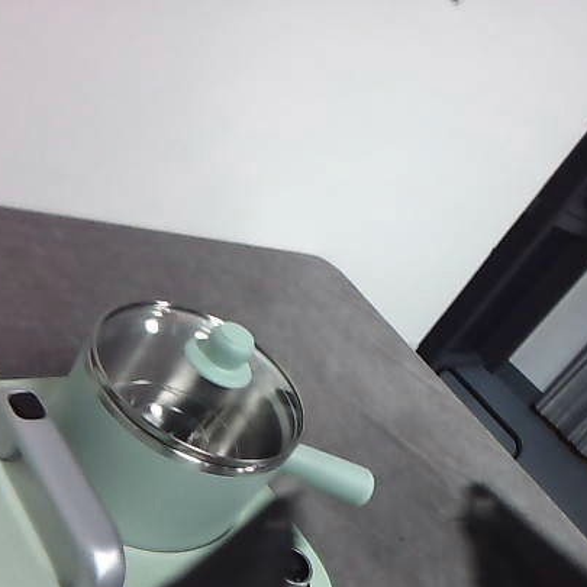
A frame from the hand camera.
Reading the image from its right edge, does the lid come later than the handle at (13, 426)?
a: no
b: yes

a

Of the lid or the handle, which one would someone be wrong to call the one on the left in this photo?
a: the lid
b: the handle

a

